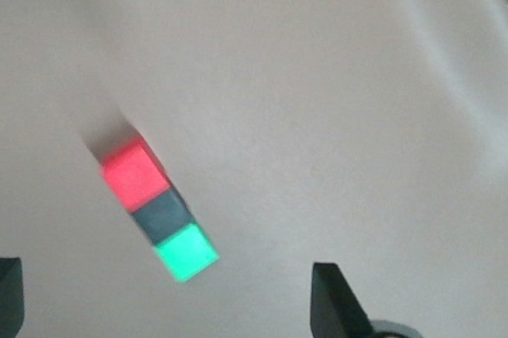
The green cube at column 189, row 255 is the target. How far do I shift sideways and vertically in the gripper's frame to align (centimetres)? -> right by 0.3 / down by 7.2
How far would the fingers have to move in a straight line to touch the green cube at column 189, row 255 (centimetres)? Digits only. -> 22.2
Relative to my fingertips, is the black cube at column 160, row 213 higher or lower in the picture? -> higher
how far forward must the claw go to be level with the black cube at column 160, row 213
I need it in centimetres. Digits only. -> 20.3
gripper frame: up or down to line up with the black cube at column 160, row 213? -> down
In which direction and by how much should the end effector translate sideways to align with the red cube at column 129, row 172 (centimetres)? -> left by 4.0
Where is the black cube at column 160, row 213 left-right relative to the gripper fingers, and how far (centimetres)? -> left by 1.9
